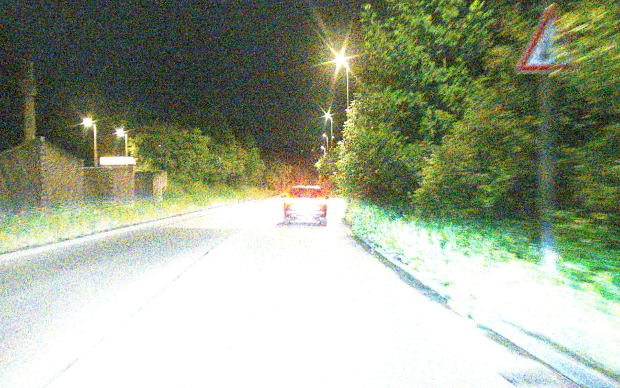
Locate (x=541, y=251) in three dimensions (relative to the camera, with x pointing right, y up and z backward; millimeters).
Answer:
(2714, -641, -10049)

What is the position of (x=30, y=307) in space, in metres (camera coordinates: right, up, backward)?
(-3.54, -1.36, -10.57)

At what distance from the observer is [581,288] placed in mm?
8889

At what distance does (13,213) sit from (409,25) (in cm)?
1063

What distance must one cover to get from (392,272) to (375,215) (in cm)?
759

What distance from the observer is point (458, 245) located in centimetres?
1433

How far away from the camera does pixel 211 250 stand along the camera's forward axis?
20416mm

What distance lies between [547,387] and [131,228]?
23.3 meters

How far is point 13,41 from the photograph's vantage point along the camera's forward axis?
60425 mm

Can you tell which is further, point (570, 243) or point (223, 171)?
point (223, 171)

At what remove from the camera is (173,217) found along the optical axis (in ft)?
124

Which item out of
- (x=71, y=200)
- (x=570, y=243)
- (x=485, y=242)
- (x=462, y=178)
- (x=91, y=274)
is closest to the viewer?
(x=570, y=243)

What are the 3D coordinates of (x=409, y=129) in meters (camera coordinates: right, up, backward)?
(2.53, 1.57, -21.73)

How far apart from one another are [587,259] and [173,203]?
111 feet

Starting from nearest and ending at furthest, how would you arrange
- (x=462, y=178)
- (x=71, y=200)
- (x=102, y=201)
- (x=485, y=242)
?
(x=462, y=178) → (x=485, y=242) → (x=71, y=200) → (x=102, y=201)

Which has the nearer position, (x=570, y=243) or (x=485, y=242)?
(x=570, y=243)

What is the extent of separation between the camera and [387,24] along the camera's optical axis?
1927 cm

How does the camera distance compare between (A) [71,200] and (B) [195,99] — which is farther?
(B) [195,99]

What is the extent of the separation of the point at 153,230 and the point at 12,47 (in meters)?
37.3

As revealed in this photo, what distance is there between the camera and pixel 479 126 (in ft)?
43.3

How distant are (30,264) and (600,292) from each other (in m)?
11.6

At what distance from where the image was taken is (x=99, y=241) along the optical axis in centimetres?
2326

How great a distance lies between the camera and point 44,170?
23.3 metres
